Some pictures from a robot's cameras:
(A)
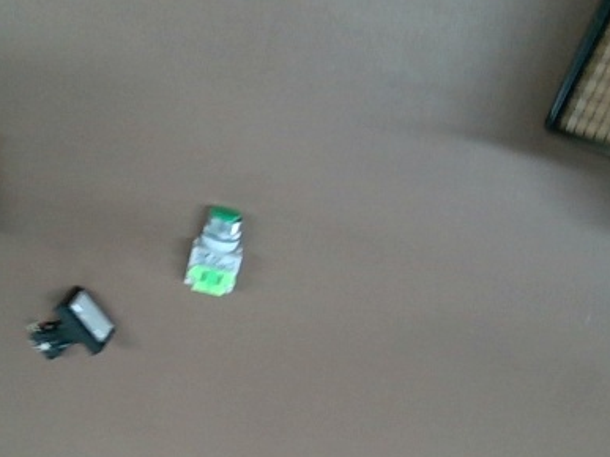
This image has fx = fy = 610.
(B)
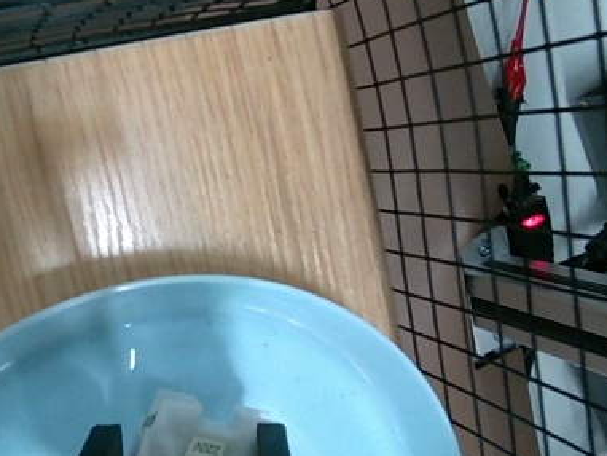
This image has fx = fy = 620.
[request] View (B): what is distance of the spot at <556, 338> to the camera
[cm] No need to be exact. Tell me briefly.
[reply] Depth: 36 cm.
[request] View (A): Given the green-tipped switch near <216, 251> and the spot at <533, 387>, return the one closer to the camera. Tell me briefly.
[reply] The green-tipped switch near <216, 251>, by the look of it.
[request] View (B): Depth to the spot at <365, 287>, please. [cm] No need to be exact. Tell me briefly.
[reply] About 20 cm.
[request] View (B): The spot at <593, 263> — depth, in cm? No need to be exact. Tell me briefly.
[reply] Approximately 45 cm.
